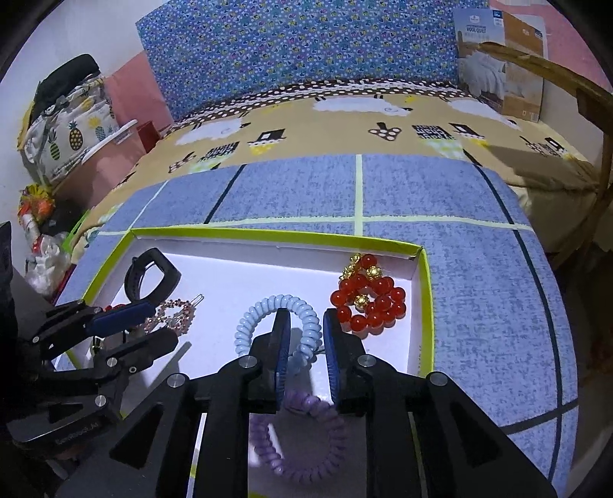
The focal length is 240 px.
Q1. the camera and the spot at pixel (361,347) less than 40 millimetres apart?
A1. no

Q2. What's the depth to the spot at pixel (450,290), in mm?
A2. approx. 137 millimetres

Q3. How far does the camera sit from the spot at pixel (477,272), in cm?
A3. approx. 13.9 centimetres

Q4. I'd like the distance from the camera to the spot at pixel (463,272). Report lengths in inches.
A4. approx. 5.6 inches

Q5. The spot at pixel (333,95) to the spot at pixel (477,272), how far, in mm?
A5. approx. 954 millimetres

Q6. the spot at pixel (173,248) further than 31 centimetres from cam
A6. no

